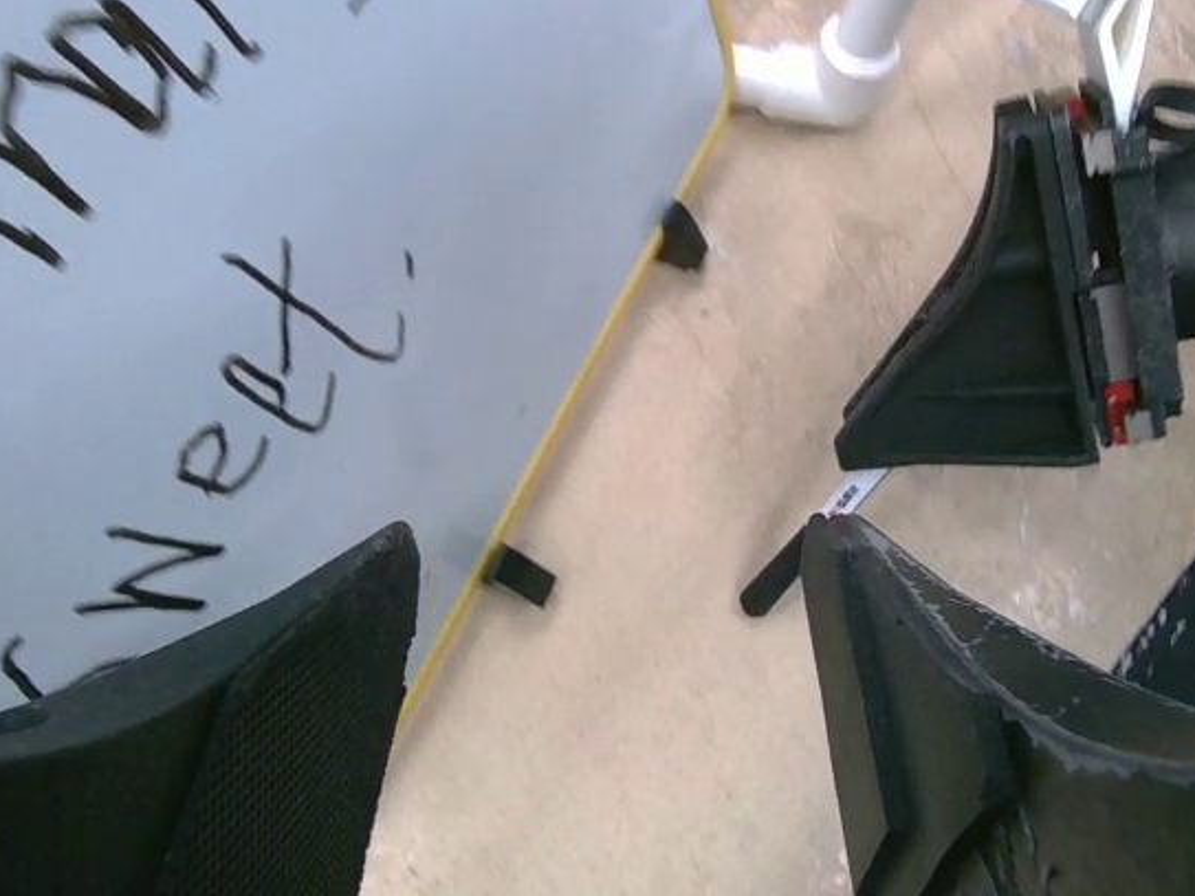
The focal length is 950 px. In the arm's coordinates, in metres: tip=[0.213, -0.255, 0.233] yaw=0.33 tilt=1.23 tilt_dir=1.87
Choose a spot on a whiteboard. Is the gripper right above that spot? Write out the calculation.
Whiteboard: pixel (227, 124)
Going straight down, the gripper lands at: (596, 661)
Offset right in the picture ≈ -0.083 m
Offset up in the picture ≈ 0.087 m
Picture right, in the arm's axes = (cos(yaw), sin(yaw)) = (cos(0.33), sin(0.33)) = (0.946, 0.324)
Picture up, in the arm's axes = (-sin(yaw), cos(yaw)) = (-0.324, 0.946)
Move = offset right × picture right + offset up × picture up = -0.083 × (0.946, 0.324) + 0.087 × (-0.324, 0.946) = (-0.107, 0.055) m
Goal = tip + move = (0.213, -0.255) + (-0.107, 0.055) = (0.106, -0.200) m
Distance to move = √((-0.107)² + 0.055²) = 0.120 m
Lined up (within 0.02 m)? 0.120 ≥ 0.02, so no
